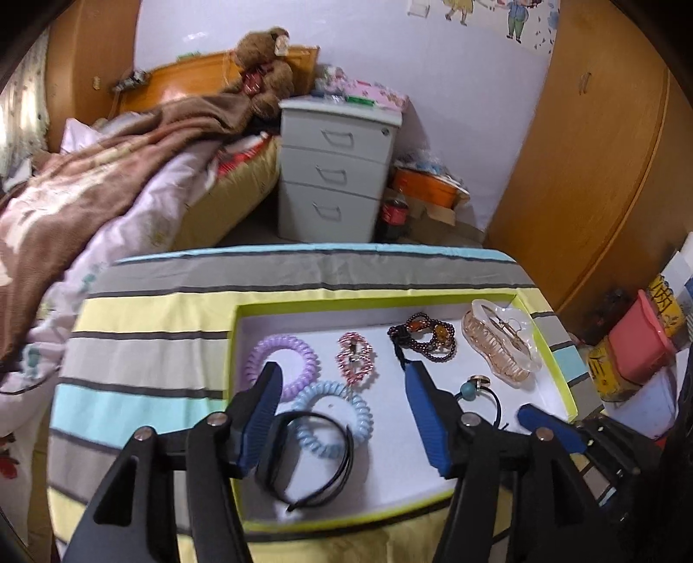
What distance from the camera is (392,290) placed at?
26.8 cm

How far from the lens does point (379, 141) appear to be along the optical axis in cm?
74.7

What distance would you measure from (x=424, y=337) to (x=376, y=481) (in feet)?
0.432

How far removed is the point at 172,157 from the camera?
1.645ft

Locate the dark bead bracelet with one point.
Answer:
(426, 338)

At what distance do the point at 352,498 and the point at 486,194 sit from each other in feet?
4.806

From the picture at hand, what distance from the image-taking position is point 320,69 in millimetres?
889

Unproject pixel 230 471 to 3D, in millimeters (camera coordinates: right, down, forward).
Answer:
(-33, 51, 61)

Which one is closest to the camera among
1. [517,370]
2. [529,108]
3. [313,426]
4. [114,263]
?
[313,426]

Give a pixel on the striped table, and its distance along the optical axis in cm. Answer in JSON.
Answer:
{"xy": [142, 346], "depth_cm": 17.8}

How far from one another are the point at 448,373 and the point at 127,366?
0.894ft

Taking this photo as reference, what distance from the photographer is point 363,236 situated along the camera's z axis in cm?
103.7

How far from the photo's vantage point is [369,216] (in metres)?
0.966

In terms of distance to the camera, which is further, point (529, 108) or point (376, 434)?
point (529, 108)

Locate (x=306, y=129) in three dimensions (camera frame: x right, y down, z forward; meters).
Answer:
(-0.119, -0.561, 0.753)

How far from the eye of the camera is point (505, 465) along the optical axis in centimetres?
6.1

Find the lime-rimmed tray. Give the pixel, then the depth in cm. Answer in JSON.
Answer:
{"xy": [558, 372], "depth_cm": 18.6}

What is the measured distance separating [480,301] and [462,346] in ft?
0.150

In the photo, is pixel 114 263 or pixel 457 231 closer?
pixel 114 263

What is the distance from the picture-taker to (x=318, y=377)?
0.623 feet

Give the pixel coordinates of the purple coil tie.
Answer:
[281, 359]

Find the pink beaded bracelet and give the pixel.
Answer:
(355, 357)
